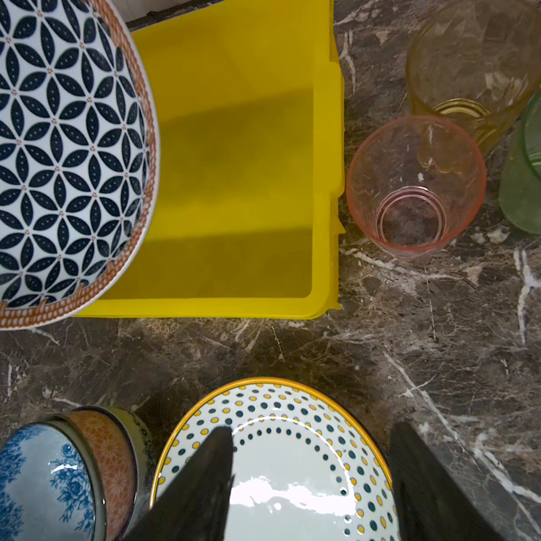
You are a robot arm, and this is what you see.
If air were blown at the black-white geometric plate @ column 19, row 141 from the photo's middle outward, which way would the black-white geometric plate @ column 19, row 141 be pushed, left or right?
left

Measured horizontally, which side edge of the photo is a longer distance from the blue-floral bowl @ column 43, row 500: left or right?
right

